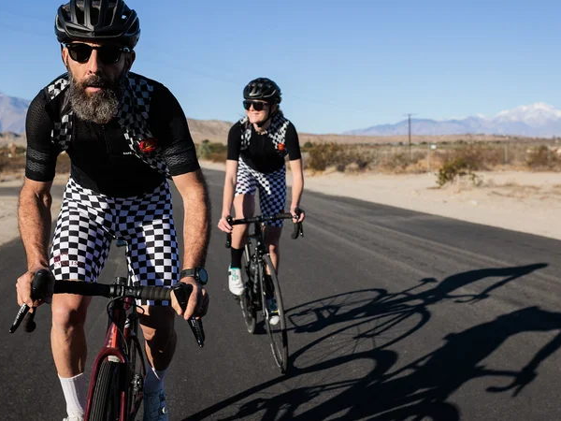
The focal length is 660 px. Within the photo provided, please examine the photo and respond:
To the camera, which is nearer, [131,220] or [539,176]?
[131,220]

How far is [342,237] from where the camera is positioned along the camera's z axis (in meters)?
12.0

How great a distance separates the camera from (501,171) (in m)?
40.2

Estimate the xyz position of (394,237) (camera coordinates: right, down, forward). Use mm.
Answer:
(2069, 486, 12014)

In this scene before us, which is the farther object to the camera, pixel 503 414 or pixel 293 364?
pixel 293 364

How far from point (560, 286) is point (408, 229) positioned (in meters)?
5.68

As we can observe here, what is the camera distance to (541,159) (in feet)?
136

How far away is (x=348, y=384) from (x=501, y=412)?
1001 mm

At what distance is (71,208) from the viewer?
326 cm

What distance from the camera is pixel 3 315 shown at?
255 inches

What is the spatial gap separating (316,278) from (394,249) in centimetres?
266

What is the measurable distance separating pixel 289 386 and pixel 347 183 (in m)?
28.5

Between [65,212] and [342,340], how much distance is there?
3.03 meters

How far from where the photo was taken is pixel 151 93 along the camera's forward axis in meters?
3.04

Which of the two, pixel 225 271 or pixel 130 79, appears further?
pixel 225 271

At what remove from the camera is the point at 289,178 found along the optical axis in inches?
1386

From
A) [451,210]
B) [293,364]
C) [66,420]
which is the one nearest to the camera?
[66,420]

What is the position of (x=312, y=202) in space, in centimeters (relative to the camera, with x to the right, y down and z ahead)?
(99, -24, 2014)

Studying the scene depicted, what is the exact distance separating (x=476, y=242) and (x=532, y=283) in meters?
3.58

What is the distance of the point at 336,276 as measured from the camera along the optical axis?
8.32m

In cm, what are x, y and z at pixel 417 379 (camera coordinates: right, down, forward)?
(95, 118, 460)

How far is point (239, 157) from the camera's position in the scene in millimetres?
6253

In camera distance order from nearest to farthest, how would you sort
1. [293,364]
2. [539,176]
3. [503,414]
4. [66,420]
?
[66,420] < [503,414] < [293,364] < [539,176]
